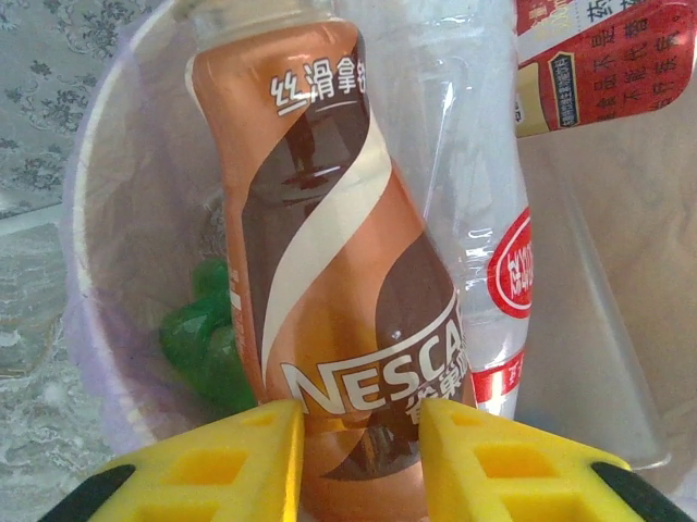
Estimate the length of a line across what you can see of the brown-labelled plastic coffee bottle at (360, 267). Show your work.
Real size ≈ 4.6 cm
Edge pixels: (232, 306), (432, 246)
Apparent size = √((432 − 232)² + (306 − 246)²) = 209 px
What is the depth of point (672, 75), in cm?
13.9
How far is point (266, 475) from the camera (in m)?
0.062
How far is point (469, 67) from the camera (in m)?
0.121
